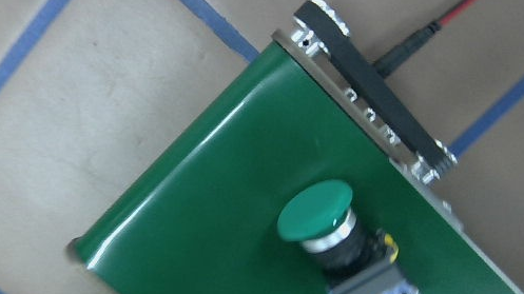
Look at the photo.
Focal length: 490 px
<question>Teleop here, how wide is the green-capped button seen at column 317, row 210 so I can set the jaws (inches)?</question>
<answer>1.0</answer>
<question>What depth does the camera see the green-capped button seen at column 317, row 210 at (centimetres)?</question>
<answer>23.5</answer>
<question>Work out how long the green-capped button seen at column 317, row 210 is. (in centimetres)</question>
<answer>4.1</answer>
